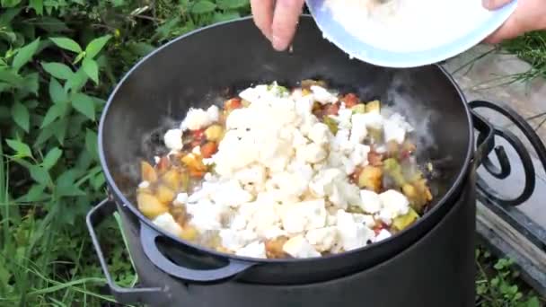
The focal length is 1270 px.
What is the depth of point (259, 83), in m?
1.23
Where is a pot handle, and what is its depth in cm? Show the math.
Pixel: (187, 271)
Endpoints: (142, 247), (236, 276)
Span in the image = sqrt((236 - 142)^2 + (276 - 247)^2) = 98 px
True span: about 7.5 cm
Distance from the camera = focal length * true span / span in the image = 1270 * 7.5 / 98 = 97.2 cm
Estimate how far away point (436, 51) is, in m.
0.98
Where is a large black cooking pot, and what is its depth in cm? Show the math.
Pixel: (244, 67)
Endpoints: (101, 132), (492, 137)
Span in the image = sqrt((492 - 101)^2 + (137 - 132)^2) = 391 px
True span: about 35.8 cm
Distance from the camera = focal length * true span / span in the image = 1270 * 35.8 / 391 = 116.3 cm
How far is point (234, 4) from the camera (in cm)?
146.3
